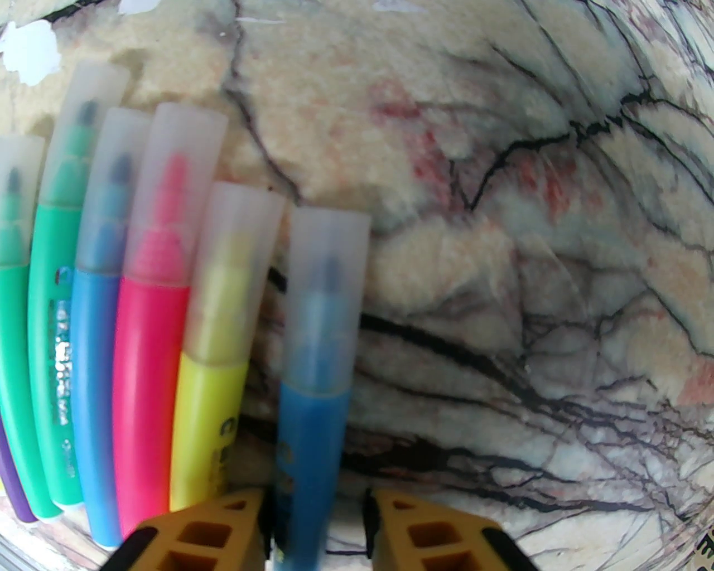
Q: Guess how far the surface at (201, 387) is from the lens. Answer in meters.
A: 0.074 m.
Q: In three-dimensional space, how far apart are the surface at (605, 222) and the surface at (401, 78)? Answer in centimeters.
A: 6.6 cm.
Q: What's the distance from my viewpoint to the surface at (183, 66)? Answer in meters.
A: 0.073 m.
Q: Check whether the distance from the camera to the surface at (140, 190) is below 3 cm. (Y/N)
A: N.
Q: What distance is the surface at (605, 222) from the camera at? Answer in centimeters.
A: 7.7 cm.
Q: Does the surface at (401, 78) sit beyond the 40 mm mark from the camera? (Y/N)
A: Y.
